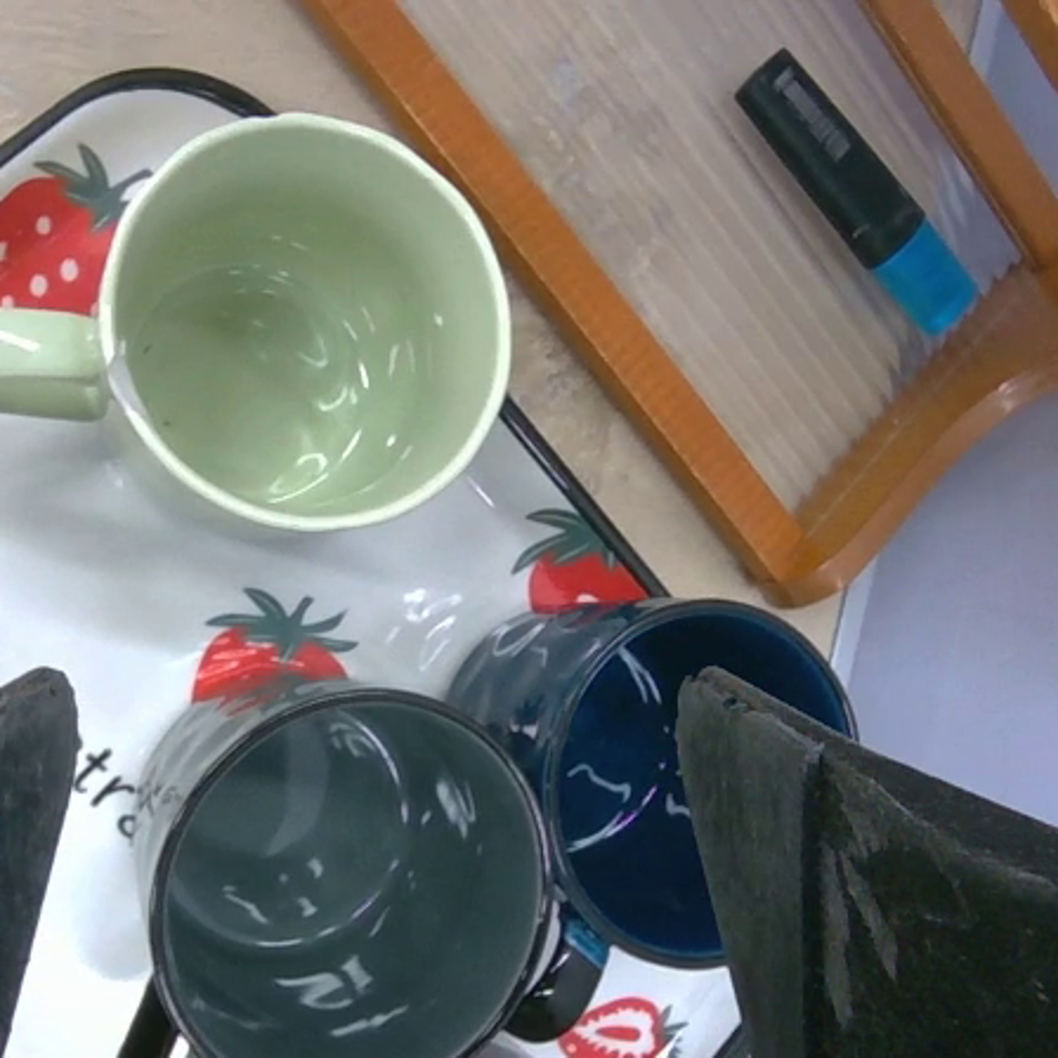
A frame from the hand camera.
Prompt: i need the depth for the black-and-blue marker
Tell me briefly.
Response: Roughly 0.326 m from the viewpoint.

